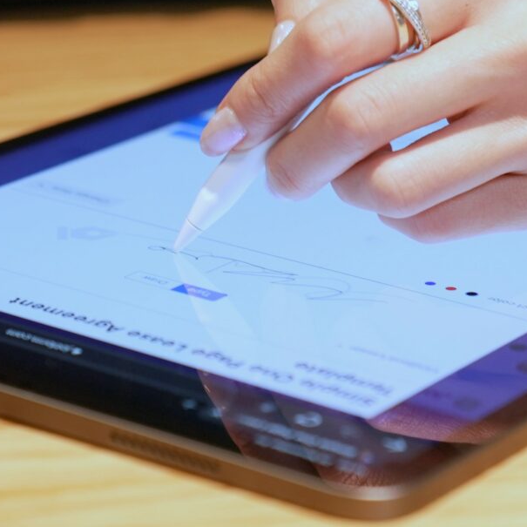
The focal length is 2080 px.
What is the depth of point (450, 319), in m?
0.481
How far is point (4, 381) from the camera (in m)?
0.459
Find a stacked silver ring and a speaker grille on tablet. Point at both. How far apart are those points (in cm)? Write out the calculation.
Stacked silver ring: pixel (402, 11), depth ≈ 48.3 cm
Speaker grille on tablet: pixel (164, 453), depth ≈ 43.8 cm
Gap in the image plane ≈ 10.9 cm
Depth gap = 48.3 - 43.8 = 4.5 cm
Straight-line distance = √(gap in the image plane² + depth gap²) = √(10.9² + 4.5²) = 11.8 cm
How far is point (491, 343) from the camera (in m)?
0.468
